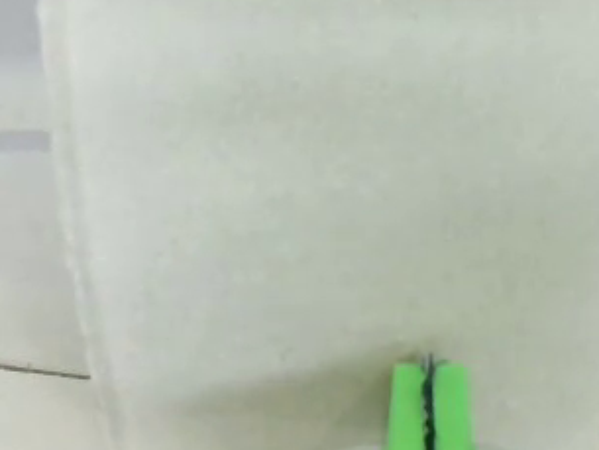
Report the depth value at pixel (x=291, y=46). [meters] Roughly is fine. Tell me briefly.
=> 0.12 metres, roughly.
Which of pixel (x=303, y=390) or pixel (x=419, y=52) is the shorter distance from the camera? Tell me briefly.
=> Pixel (x=419, y=52) sits closer.
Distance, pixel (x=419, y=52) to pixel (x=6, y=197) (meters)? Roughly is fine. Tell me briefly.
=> About 0.19 metres, straight-line.
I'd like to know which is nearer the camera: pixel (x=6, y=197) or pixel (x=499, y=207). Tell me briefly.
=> I'd say pixel (x=499, y=207).
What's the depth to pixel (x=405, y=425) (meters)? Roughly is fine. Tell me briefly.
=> Maybe 0.12 metres.
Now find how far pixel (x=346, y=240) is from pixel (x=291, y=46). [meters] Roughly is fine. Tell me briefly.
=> Somewhere around 0.04 metres.
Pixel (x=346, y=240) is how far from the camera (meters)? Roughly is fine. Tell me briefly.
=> Roughly 0.13 metres.
